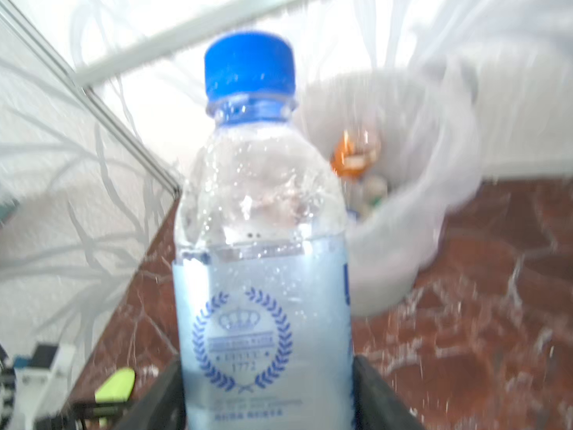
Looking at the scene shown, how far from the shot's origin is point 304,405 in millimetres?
74

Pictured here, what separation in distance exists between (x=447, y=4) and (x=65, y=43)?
0.754m

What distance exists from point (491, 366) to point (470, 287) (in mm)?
105

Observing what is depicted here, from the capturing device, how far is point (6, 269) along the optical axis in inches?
20.88

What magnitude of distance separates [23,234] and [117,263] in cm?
23.5

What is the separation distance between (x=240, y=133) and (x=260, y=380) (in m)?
0.069

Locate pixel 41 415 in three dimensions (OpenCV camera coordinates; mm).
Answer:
(-279, 213, 274)

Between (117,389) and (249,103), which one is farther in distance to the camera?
(117,389)

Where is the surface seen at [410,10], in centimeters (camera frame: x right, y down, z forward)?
(17.5, -27.4, 39.3)

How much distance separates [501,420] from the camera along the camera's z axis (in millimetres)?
345

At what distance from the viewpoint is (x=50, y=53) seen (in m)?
0.578

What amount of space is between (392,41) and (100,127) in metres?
0.741

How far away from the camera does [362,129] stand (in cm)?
41.0

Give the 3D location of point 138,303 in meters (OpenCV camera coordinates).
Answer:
(-0.388, 0.218, 0.656)

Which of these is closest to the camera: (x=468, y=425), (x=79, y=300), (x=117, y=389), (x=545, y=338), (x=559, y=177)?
(x=468, y=425)

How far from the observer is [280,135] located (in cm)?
8.5

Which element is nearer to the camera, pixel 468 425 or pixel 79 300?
pixel 468 425

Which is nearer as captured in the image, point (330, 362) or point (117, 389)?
point (330, 362)

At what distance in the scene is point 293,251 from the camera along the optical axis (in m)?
0.076

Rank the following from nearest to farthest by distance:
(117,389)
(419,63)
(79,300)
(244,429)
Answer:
(244,429)
(419,63)
(117,389)
(79,300)

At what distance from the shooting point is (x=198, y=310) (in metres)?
0.075

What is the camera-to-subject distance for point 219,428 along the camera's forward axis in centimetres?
7.3

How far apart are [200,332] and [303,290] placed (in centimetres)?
3.2
